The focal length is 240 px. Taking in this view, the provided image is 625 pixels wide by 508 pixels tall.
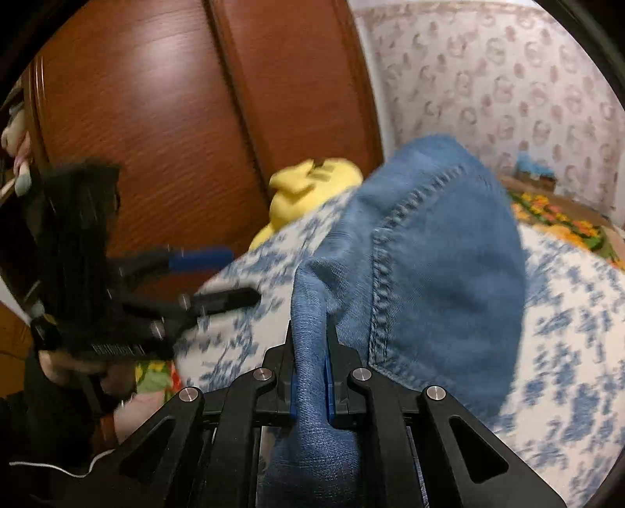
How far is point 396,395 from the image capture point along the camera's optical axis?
7.0 centimetres

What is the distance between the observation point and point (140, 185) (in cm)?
60.0

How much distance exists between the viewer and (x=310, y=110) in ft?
2.84

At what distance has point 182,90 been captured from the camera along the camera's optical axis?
0.56 meters

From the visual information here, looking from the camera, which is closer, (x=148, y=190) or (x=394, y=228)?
(x=394, y=228)

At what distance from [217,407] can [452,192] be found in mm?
197

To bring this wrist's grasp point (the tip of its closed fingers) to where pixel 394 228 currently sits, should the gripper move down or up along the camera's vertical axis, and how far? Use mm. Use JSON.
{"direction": "up", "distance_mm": 62}

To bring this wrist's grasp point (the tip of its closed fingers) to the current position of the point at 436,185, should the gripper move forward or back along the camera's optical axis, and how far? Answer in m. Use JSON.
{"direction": "forward", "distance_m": 0.029}

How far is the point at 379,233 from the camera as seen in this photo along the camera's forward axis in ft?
0.50

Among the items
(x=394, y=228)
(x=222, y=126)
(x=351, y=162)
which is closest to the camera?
(x=394, y=228)

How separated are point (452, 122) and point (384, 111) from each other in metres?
0.65

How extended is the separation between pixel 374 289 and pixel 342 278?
2.1cm

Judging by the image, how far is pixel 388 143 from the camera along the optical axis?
2.01m

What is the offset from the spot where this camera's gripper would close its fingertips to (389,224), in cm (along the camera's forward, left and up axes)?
(2.3, -5.0, 6.5)

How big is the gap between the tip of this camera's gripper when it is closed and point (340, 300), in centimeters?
2.4

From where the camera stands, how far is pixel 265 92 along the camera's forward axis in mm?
709

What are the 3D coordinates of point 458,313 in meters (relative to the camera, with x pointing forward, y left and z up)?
(0.134, -0.095, -0.029)

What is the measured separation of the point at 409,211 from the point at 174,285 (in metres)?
0.84

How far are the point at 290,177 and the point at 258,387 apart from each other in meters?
0.75

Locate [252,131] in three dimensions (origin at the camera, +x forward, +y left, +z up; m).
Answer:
(0.746, 0.208, 0.480)

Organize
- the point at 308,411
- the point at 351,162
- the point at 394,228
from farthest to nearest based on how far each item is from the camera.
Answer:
1. the point at 351,162
2. the point at 394,228
3. the point at 308,411

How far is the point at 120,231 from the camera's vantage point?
60.3 centimetres

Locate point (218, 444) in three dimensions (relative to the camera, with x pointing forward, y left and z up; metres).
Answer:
(0.049, 0.025, -0.048)

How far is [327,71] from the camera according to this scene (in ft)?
2.71

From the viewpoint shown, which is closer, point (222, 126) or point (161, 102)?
point (161, 102)

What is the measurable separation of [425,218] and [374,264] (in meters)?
0.05

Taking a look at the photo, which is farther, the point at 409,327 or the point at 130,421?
the point at 130,421
